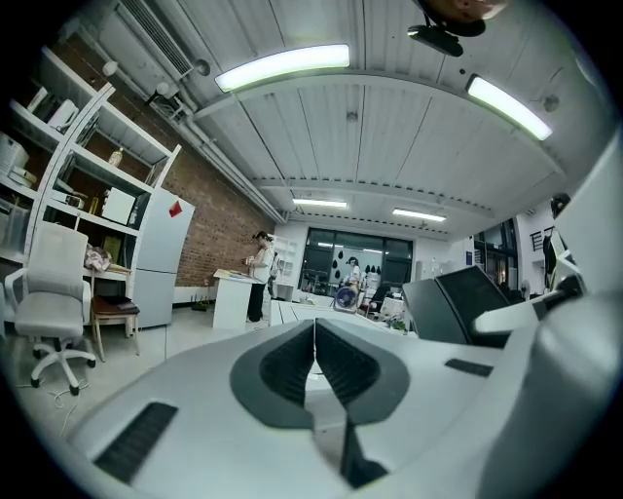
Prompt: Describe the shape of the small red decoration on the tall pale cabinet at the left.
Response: Diamond-shaped

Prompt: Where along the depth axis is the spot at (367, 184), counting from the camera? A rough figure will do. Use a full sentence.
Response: The distance between the camera and the spot at (367, 184) comes out to 9 feet.

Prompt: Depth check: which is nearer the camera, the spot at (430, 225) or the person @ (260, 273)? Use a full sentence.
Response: Between the spot at (430, 225) and the person @ (260, 273), the one closer to the camera is the person @ (260, 273).

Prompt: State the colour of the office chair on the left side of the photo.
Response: The office chair is light grey.

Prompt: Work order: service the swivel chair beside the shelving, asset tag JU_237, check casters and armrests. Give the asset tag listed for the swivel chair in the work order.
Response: JU_237

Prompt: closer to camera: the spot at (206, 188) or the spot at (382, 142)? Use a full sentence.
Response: Between the spot at (206, 188) and the spot at (382, 142), the one closer to the camera is the spot at (382, 142).

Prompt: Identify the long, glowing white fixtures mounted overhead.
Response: They are ceiling lights.

